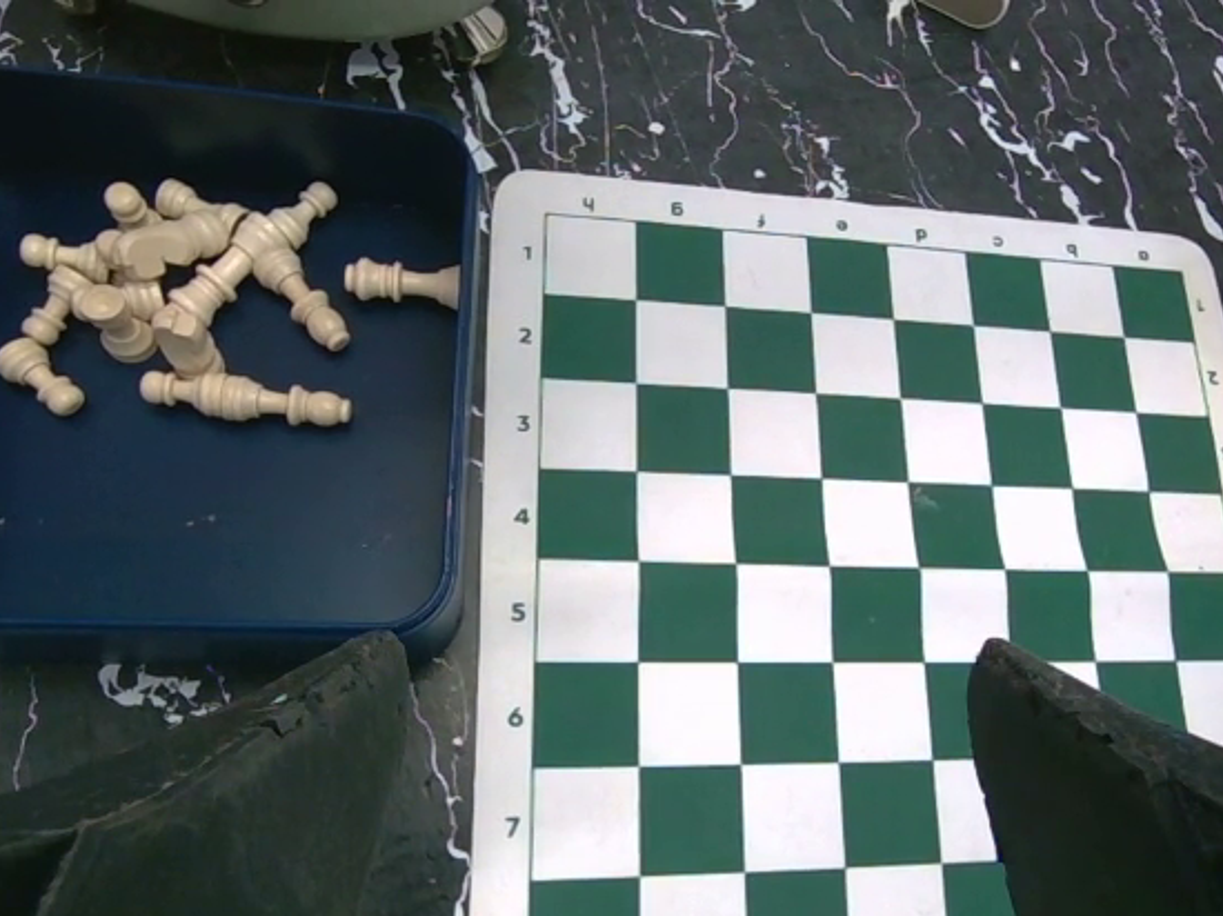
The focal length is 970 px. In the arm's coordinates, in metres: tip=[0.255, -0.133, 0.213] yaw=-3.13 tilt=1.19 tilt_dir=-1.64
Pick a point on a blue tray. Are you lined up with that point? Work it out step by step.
Blue tray: at (112, 534)
Where the gripper would land, going straight down: (575, 762)
Error right in the image: about -0.160 m
Error up in the image: about 0.072 m
Image right, in the arm's axes = (cos(yaw), sin(yaw)) = (cos(-3.13), sin(-3.13)) = (-1.000, -0.012)
Image up, in the arm's axes = (-sin(yaw), cos(yaw)) = (0.012, -1.000)
Move = error right * image right + error up * image up = -0.160 * (-1.000, -0.012) + 0.072 * (0.012, -1.000) = (0.161, -0.070) m
New position = tip + move = (0.255, -0.133) + (0.161, -0.070) = (0.416, -0.203) m
Length of the move = sqrt(0.161^2 + (-0.070)^2) = 0.176 m
Lined up (within 0.02 m)? 0.176 >= 0.02, so no
